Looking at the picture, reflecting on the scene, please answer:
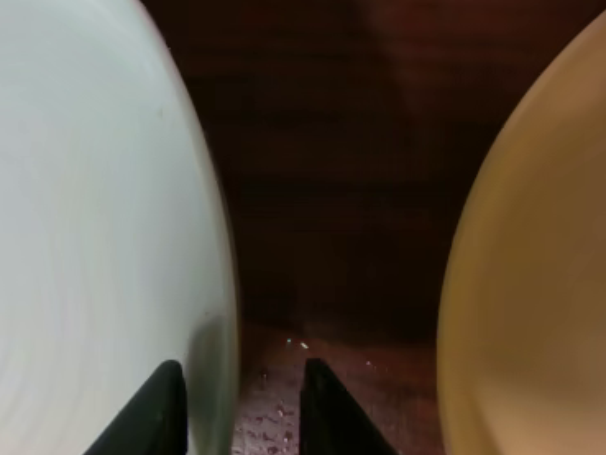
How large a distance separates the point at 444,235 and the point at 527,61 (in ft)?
0.149

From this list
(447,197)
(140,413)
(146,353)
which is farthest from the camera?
(447,197)

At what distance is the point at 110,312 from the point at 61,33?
0.218 feet

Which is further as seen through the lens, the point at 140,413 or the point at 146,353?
the point at 146,353

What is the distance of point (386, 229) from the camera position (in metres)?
0.135

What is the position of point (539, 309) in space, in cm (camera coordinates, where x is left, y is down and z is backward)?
(-5.3, 1.8, -12.8)

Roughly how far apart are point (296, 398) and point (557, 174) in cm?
8.1

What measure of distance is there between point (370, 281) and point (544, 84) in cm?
5.8

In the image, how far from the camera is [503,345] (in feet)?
0.419

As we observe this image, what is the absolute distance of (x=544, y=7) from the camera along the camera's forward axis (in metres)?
0.131

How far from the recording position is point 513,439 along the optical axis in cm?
12.8

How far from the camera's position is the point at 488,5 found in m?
0.132

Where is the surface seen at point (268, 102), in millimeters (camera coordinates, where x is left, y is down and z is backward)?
(9, -32, -136)

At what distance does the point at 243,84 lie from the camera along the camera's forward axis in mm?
137

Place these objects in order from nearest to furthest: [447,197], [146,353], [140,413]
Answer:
[140,413] < [146,353] < [447,197]

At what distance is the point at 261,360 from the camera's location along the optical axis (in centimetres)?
13.8

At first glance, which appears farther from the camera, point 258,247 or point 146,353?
point 258,247

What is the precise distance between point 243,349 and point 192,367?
32 mm

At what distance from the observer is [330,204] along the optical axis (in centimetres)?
13.6

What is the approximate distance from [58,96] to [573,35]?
12.1 cm

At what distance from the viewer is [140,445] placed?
0.208 feet

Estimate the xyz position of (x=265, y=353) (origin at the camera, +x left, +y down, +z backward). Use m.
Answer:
(0.010, 0.033, -0.138)
